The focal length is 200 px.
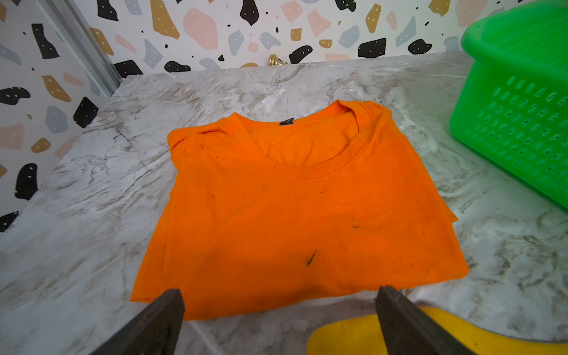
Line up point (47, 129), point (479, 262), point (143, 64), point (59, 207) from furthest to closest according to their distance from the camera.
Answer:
point (143, 64) > point (47, 129) > point (59, 207) > point (479, 262)

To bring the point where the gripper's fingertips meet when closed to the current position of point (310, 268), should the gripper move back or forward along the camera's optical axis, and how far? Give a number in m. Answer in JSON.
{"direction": "forward", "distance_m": 0.051}

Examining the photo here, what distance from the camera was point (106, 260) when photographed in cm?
17.4

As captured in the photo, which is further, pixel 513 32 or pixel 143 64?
pixel 143 64

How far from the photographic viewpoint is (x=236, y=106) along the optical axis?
30.7 cm

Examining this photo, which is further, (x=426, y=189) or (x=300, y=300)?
(x=426, y=189)

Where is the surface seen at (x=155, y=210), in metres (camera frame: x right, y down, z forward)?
(-0.129, 0.027, 0.204)

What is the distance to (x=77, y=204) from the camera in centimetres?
21.0

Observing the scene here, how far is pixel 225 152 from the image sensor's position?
0.735ft

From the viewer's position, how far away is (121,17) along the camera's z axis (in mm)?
332

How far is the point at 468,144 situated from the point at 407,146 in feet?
0.311

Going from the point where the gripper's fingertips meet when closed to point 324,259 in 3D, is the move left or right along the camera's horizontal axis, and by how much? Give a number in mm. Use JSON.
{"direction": "right", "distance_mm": 33}

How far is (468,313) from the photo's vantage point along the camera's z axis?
0.470ft

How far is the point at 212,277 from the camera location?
0.150 meters

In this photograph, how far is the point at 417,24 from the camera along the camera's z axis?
38.1 cm

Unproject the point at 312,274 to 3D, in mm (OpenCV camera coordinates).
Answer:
(23, 62, 144)

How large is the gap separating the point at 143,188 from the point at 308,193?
0.596 ft

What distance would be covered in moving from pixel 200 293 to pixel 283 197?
0.321 feet

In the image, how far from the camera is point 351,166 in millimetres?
203

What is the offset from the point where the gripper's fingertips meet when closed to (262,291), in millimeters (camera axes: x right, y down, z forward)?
(-13, 22, 46)

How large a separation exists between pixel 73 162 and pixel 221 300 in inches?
10.27

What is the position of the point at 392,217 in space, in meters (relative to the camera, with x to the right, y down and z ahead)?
(0.094, 0.028, 0.168)

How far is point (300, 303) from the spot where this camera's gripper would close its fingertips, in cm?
6.9

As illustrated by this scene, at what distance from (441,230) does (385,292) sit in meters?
0.107

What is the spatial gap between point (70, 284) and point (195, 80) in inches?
12.56

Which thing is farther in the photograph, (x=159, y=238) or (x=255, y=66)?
(x=255, y=66)

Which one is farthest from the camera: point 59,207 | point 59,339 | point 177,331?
point 59,207
